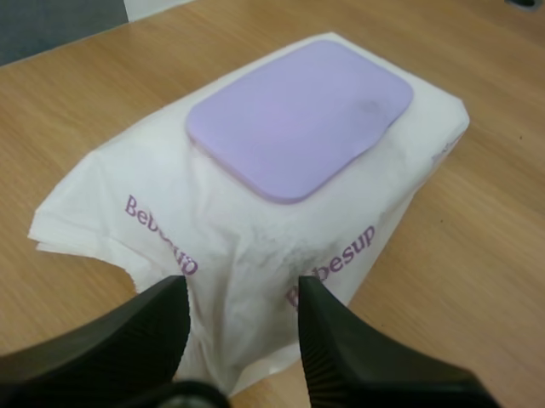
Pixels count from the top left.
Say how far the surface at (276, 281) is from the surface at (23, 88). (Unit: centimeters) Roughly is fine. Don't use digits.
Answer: twenty-four centimetres
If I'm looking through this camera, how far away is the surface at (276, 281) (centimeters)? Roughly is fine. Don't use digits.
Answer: twelve centimetres
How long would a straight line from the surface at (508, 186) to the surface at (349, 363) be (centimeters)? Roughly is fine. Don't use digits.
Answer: twenty-six centimetres
